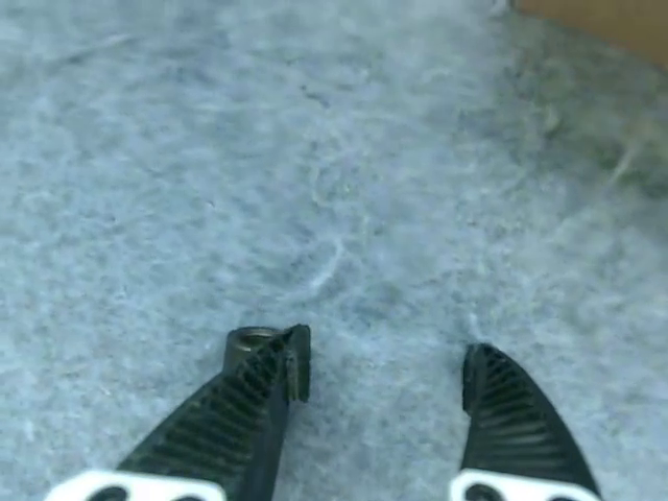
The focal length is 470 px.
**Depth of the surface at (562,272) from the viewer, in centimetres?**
11.1 cm

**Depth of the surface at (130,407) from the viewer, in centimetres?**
14.2 cm

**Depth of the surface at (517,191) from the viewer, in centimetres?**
11.0 cm

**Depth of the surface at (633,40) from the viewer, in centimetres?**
9.5 cm

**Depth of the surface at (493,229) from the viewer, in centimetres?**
11.2 cm

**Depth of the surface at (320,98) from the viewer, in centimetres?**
11.6 cm

